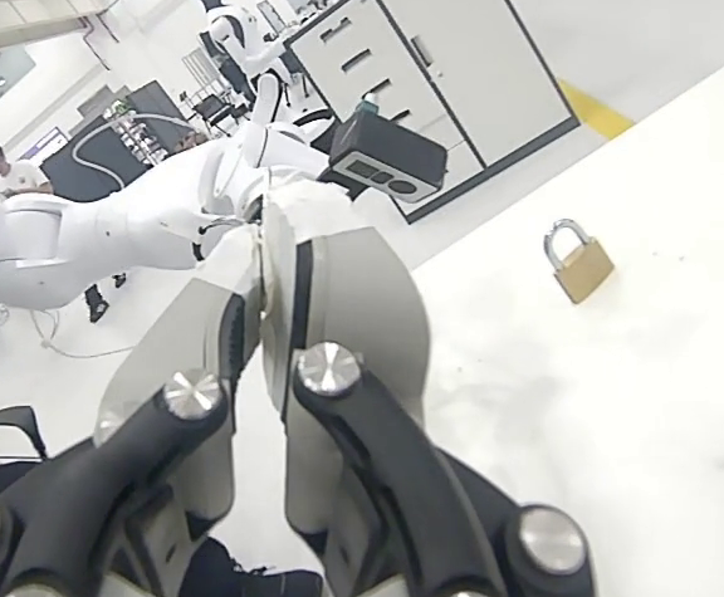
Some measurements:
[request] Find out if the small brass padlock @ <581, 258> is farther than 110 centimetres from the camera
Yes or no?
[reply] no
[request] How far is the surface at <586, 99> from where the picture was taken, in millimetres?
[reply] 2554 millimetres or so.
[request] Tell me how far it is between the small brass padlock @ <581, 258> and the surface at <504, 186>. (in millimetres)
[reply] They're about 1905 millimetres apart.
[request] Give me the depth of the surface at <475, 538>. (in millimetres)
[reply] I'd say 71 millimetres.
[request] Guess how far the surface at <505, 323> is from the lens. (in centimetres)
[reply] The surface at <505, 323> sits about 55.0 centimetres away.
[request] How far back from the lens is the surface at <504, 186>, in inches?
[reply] The camera is 92.3 inches from the surface at <504, 186>.
